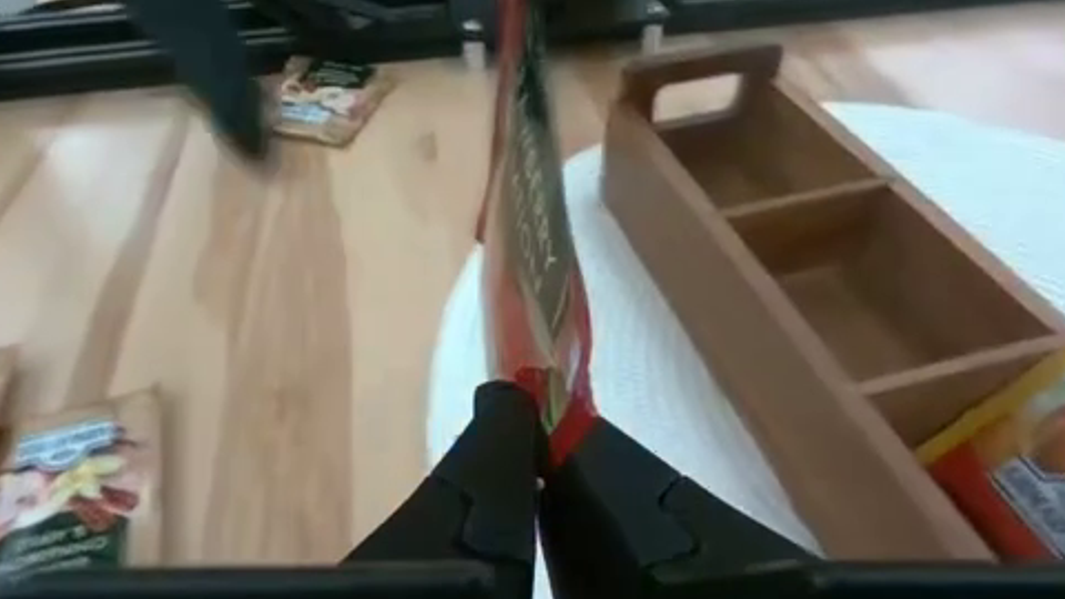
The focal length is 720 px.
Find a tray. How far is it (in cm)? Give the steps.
Position in the image: (855, 316)
Opposite edges: (729, 396), (920, 194)
Size in the image = sqrt((920 - 729)^2 + (396 - 194)^2) = 278 px
True size: about 9.3 cm
Distance from the camera = focal length * true size / size in the image = 720 * 9.3 / 278 = 24.1 cm
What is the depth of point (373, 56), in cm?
43.1
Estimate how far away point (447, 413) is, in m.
0.248
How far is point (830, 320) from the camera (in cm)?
26.0
